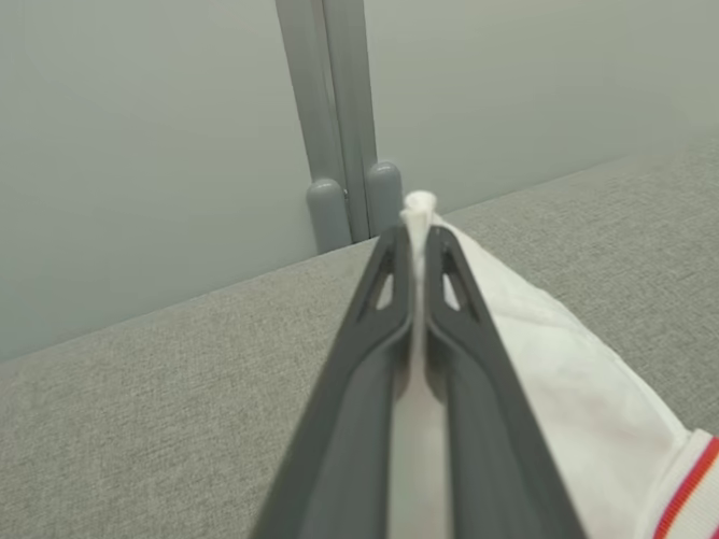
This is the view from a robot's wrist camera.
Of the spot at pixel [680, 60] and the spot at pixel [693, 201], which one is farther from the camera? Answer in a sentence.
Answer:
Of the spot at pixel [693, 201] and the spot at pixel [680, 60], the one sitting further away is the spot at pixel [680, 60].
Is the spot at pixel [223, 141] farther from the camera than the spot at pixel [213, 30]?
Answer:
yes
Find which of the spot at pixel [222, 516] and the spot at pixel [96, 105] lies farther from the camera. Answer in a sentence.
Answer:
Between the spot at pixel [222, 516] and the spot at pixel [96, 105], the object deeper in the scene is the spot at pixel [96, 105].
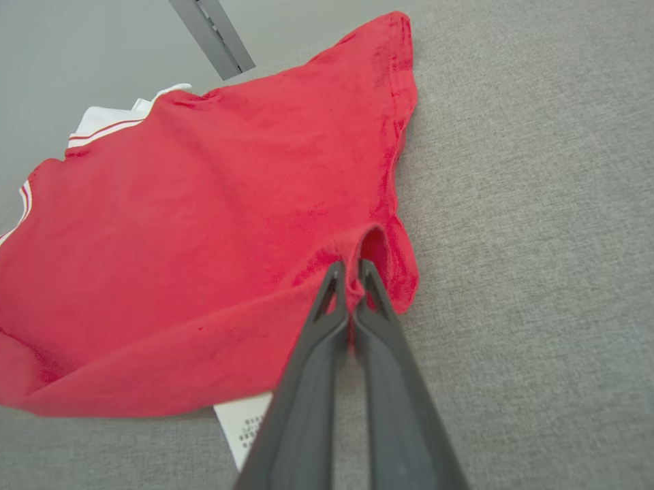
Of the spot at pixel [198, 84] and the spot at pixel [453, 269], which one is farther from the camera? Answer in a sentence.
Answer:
Of the spot at pixel [453, 269] and the spot at pixel [198, 84], the one sitting further away is the spot at pixel [198, 84].
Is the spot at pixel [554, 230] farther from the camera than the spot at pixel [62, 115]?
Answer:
no
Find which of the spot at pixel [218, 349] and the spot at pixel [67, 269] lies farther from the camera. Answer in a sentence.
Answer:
Between the spot at pixel [218, 349] and the spot at pixel [67, 269], the object deeper in the scene is the spot at pixel [67, 269].
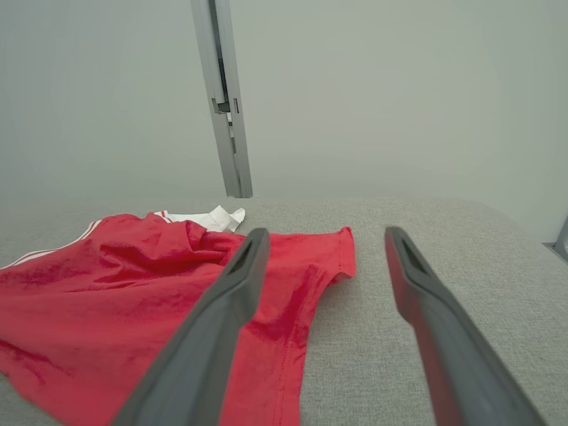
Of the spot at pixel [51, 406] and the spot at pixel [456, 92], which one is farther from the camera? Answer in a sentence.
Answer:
Of the spot at pixel [456, 92] and the spot at pixel [51, 406], the one sitting further away is the spot at pixel [456, 92].
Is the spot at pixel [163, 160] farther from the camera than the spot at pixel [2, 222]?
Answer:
yes
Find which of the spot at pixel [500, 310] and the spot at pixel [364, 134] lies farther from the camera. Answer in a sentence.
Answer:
Between the spot at pixel [500, 310] and the spot at pixel [364, 134], the object deeper in the scene is the spot at pixel [364, 134].
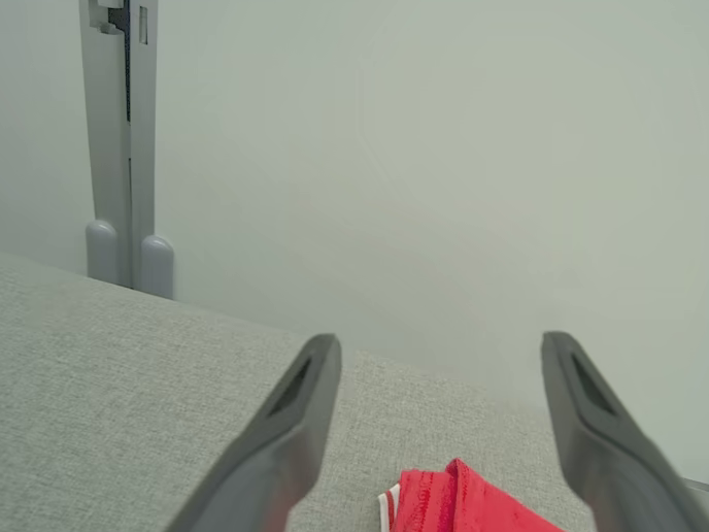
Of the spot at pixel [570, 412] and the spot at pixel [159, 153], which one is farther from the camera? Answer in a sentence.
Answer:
Of the spot at pixel [159, 153] and the spot at pixel [570, 412], the one sitting further away is the spot at pixel [159, 153].
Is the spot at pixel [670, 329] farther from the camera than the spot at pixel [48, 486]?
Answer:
yes
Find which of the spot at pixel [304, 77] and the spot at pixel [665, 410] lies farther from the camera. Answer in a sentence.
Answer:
Between the spot at pixel [304, 77] and the spot at pixel [665, 410], the object deeper in the scene is the spot at pixel [665, 410].
